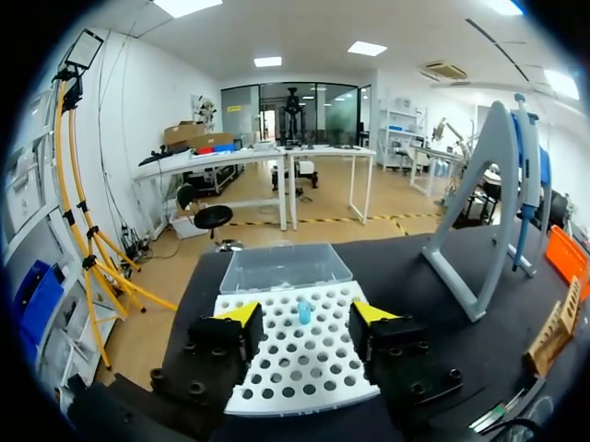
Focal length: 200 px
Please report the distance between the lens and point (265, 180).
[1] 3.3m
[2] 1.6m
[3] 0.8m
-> [1]
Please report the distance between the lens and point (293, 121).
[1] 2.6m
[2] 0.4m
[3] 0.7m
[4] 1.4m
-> [1]
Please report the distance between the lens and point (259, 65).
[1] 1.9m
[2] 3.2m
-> [2]
